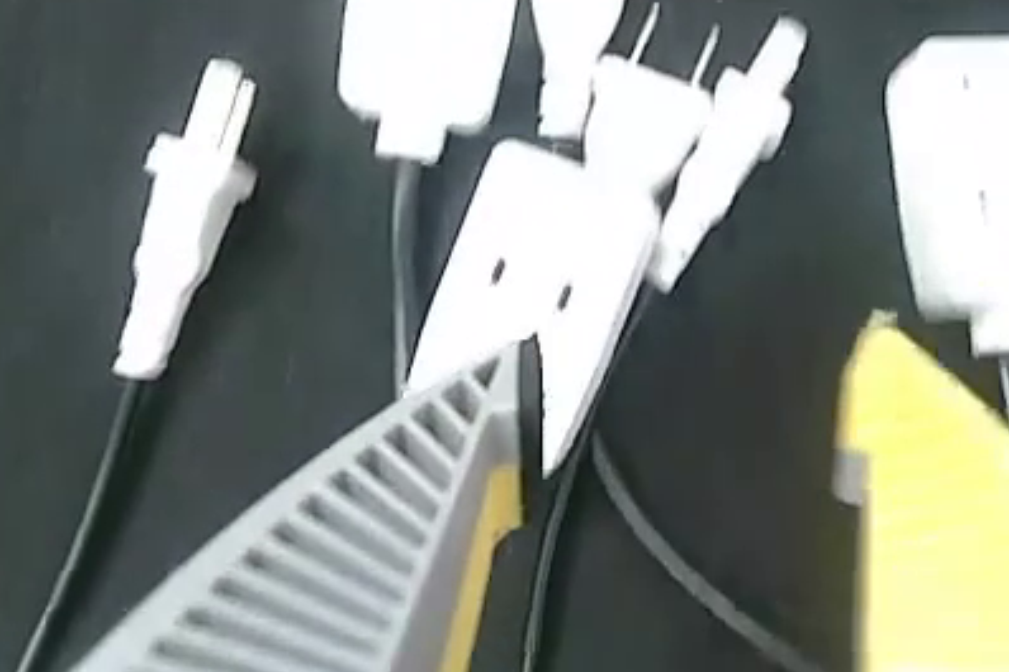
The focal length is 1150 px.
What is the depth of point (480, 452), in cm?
10.9
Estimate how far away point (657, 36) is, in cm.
22.7
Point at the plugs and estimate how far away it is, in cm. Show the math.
Position in the image: (640, 115)
Opposite edges: (593, 75), (706, 120)
Span in the image = sqrt((706 - 593)^2 + (120 - 75)^2) = 122 px
Physical span: about 2.3 cm
Distance from the camera = focal length * physical span / span in the image = 1150 * 2.3 / 122 = 21.7 cm
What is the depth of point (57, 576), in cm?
19.4
